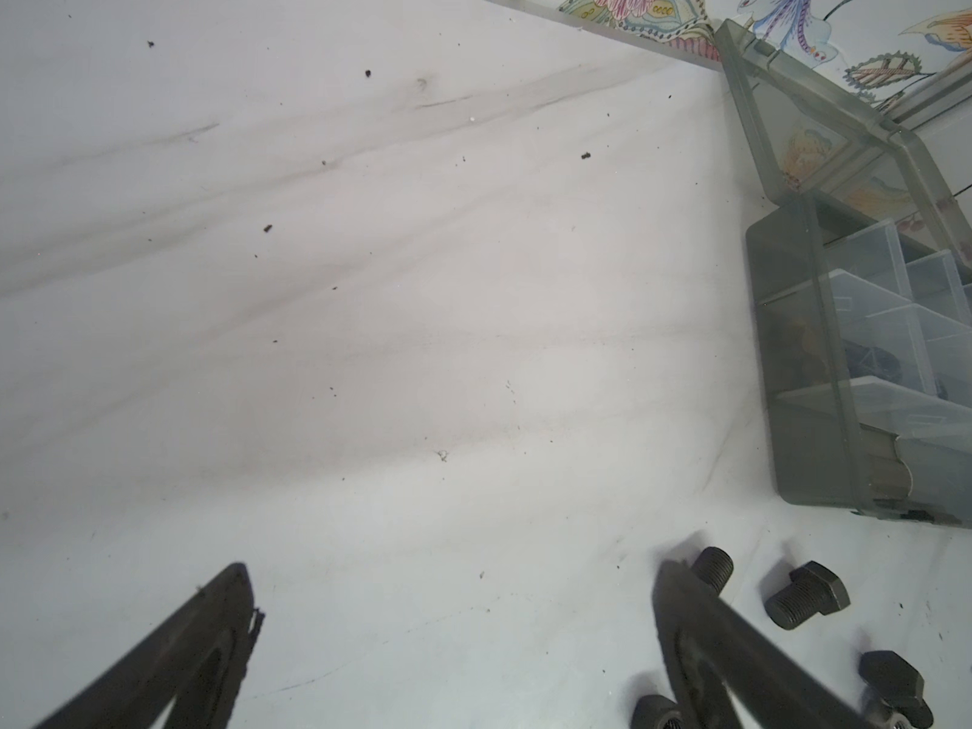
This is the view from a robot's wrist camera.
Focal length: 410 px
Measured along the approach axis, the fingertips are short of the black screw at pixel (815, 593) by 8 cm.
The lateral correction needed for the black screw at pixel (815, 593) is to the right.
